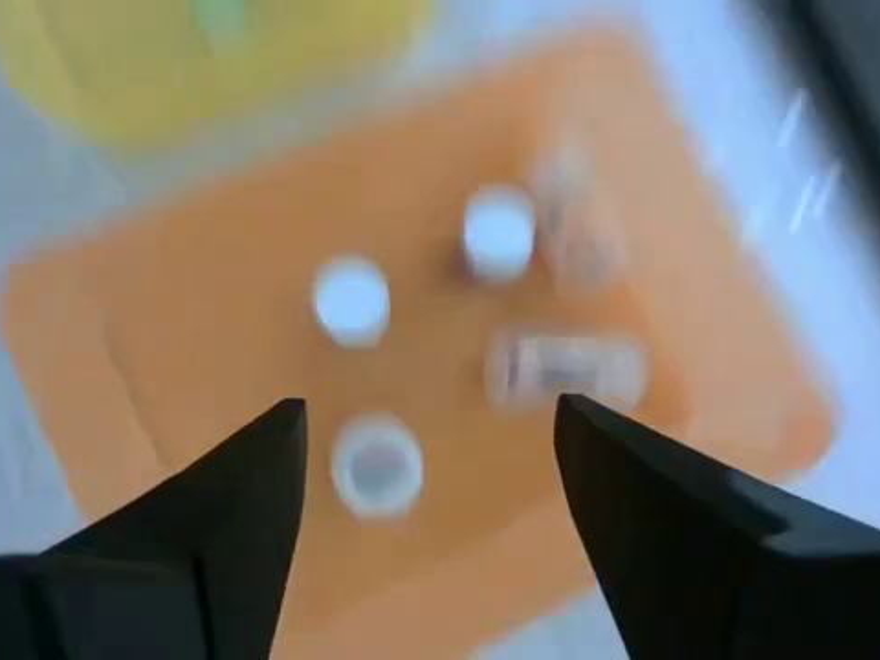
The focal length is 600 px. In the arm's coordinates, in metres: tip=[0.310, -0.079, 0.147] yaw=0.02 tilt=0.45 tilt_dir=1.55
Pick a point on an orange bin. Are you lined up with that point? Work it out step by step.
Orange bin: pixel (171, 367)
Where the gripper would land: (406, 405)
Offset right in the image ≈ -0.108 m
Offset up in the image ≈ 0.017 m
Image right, in the arm's axes = (cos(yaw), sin(yaw)) = (cos(0.02), sin(0.02)) = (1.000, 0.020)
Image up, in the arm's axes = (-sin(yaw), cos(yaw)) = (-0.020, 1.000)
Move = offset right × image right + offset up × image up = -0.108 × (1.000, 0.020) + 0.017 × (-0.020, 1.000) = (-0.108, 0.015) m
Target = tip + move = (0.310, -0.079) + (-0.108, 0.015) = (0.202, -0.064) m
Length of the move = √((-0.108)² + 0.015²) = 0.109 m
Lined up (within 0.02 m)? 0.109 ≥ 0.02, so no
